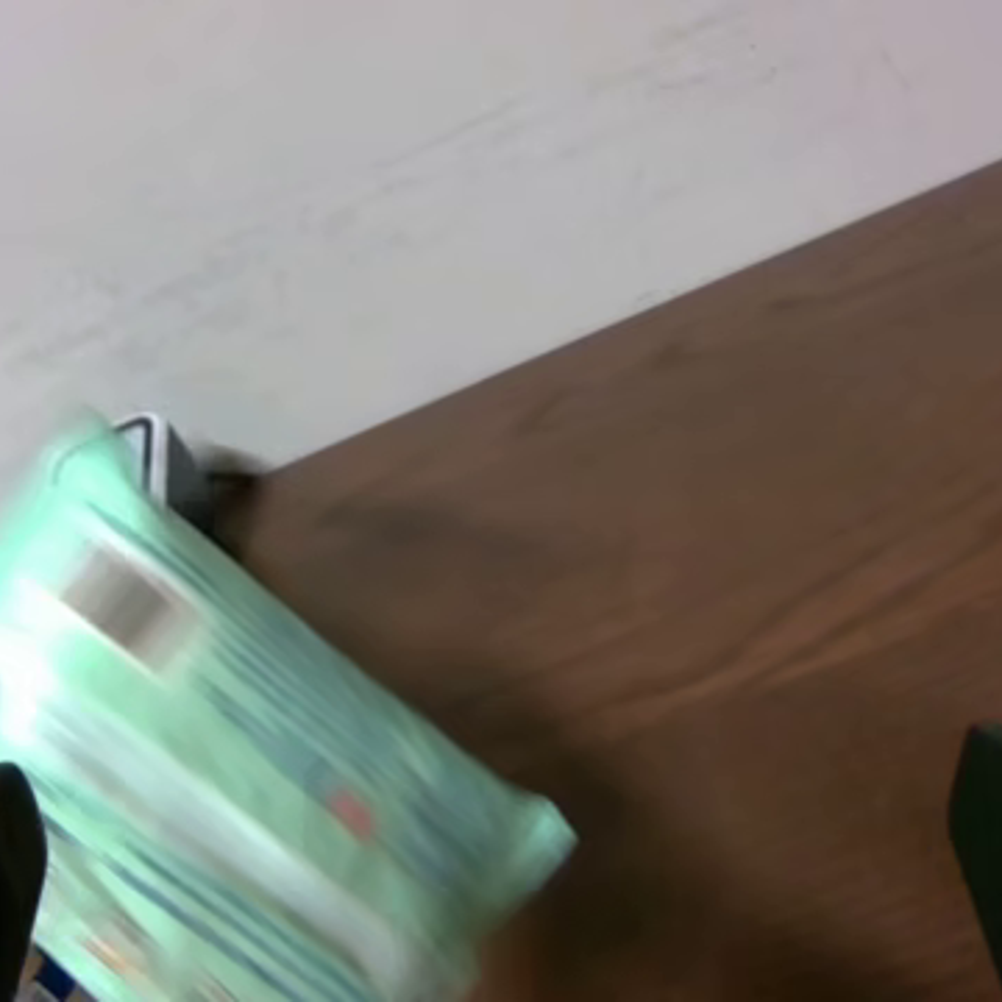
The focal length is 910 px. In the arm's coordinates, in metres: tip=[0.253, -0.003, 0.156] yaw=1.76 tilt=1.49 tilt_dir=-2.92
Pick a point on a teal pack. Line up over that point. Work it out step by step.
Teal pack: pixel (293, 850)
Going straight down, the gripper lands: below the picture
Gap right in the picture ≈ -0.043 m
Gap up in the picture ≈ 0.032 m
Picture right, in the arm's axes = (cos(yaw), sin(yaw)) = (cos(1.76), sin(1.76)) = (-0.188, 0.982)
Picture up, in the arm's axes = (-sin(yaw), cos(yaw)) = (-0.982, -0.188)
Move = gap right × picture right + gap up × picture up = -0.043 × (-0.188, 0.982) + 0.032 × (-0.982, -0.188) = (-0.023, -0.048) m
Goal = tip + move = (0.253, -0.003) + (-0.023, -0.048) = (0.230, -0.051) m
Length of the move = √((-0.023)² + (-0.048)²) = 0.053 m
Already lined up (within 0.02 m)? 0.053 ≥ 0.02, so no
